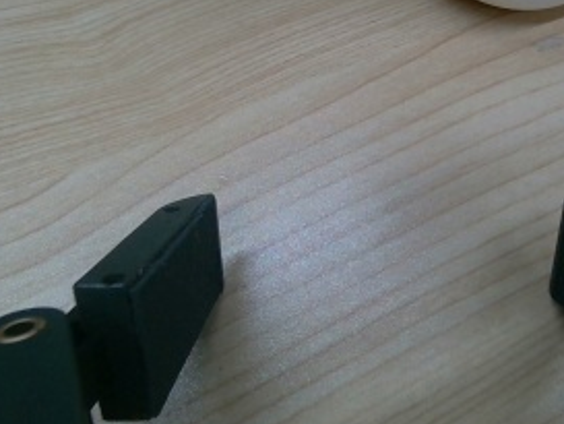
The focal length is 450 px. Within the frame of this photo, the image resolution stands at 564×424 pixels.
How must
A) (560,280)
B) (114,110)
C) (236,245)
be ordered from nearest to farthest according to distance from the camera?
(560,280) < (236,245) < (114,110)

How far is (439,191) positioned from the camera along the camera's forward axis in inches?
4.39

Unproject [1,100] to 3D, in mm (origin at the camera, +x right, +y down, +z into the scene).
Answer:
(-80, -32, 139)

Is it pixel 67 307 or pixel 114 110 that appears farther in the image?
pixel 114 110

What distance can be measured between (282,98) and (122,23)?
0.061m

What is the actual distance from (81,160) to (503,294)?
11.3 centimetres

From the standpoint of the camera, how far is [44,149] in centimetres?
13.0

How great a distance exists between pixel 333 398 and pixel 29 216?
0.284 ft

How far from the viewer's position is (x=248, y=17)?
146mm

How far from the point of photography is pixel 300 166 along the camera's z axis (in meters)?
0.119

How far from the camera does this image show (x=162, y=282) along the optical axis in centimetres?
7.1

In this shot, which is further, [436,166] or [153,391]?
[436,166]

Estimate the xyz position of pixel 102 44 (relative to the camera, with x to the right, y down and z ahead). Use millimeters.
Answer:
(-55, -52, 146)

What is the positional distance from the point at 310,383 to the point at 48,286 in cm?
6.5

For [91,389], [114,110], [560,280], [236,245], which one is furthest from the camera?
[114,110]

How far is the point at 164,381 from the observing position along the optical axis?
7.2 cm

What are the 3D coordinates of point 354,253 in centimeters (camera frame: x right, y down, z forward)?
(1.8, 1.0, 10.7)

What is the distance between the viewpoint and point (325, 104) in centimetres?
12.8

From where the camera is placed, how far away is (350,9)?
14.4cm

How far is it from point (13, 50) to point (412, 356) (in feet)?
0.482

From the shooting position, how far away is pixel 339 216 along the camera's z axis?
0.112m

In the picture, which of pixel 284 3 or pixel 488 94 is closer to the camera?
pixel 488 94
